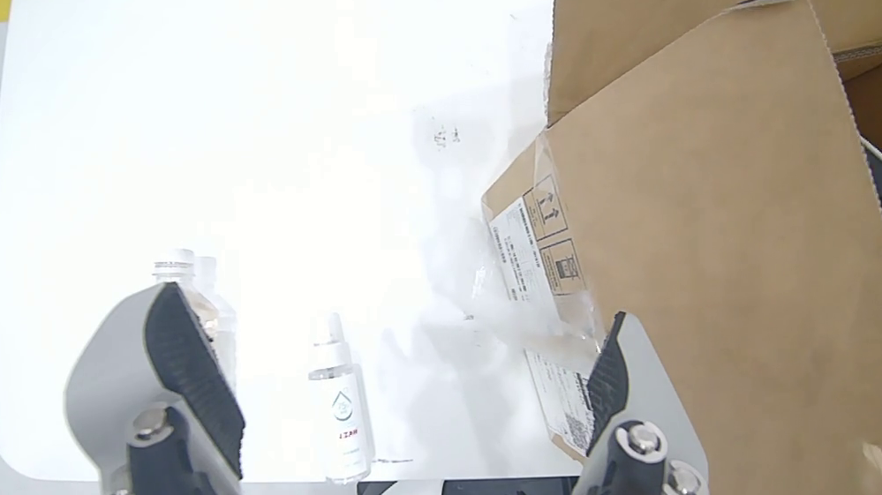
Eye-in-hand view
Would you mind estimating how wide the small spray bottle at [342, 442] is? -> Around 3.9 cm.
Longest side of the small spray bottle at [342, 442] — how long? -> Around 13.5 cm.
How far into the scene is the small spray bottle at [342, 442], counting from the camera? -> Around 33.6 cm.
